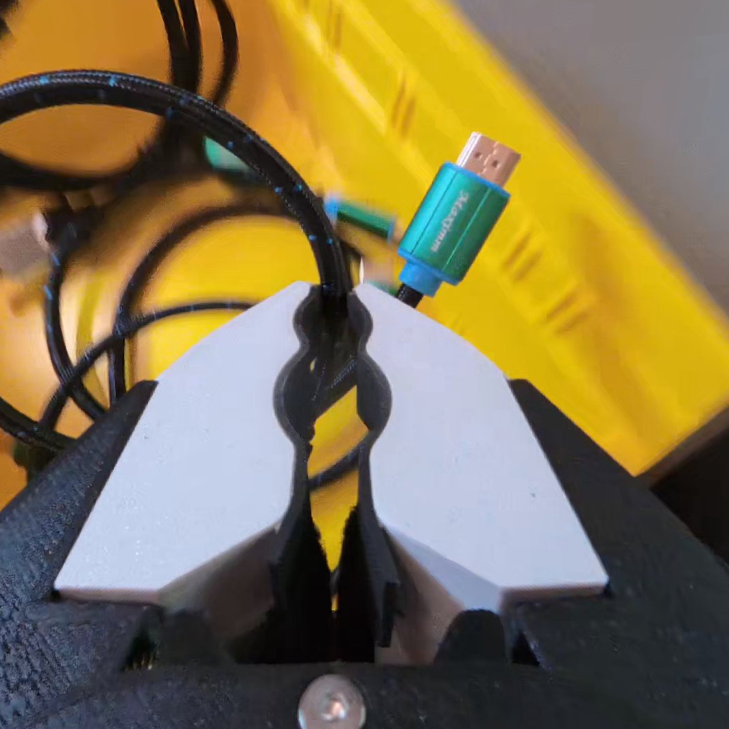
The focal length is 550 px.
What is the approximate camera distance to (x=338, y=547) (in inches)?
8.47

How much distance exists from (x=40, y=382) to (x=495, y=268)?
7.20 inches

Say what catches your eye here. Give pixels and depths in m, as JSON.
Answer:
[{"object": "yellow bin", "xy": [427, 72], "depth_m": 0.179}]

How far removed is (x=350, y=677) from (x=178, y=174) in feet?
0.778

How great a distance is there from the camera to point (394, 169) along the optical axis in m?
0.219

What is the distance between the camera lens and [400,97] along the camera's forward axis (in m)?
0.194

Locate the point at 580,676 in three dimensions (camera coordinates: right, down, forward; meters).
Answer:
(0.021, 0.031, 0.059)

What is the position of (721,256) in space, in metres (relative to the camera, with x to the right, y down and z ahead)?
(0.172, -0.053, 0.273)

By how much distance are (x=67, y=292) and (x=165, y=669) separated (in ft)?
0.691

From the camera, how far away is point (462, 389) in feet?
0.308

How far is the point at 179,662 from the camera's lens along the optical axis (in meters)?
0.057

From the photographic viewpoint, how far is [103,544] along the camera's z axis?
0.224 feet

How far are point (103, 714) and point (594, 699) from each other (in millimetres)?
44

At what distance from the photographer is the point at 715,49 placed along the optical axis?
0.309 meters

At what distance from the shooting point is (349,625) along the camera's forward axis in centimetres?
20.6
